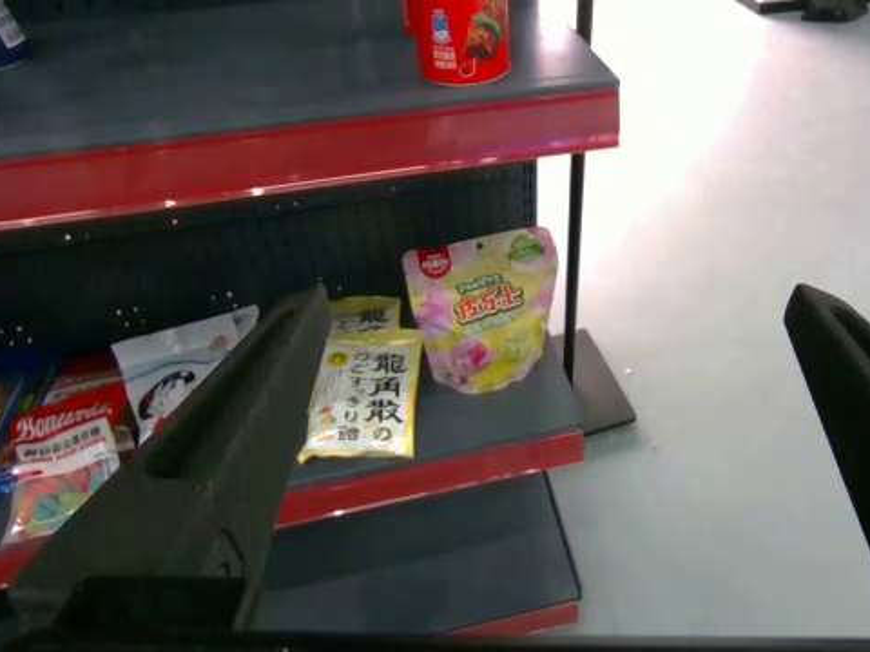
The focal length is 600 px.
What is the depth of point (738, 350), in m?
1.576
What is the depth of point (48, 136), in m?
0.374
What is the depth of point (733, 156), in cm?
223.6
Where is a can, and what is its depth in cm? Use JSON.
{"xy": [461, 26], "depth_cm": 38.6}
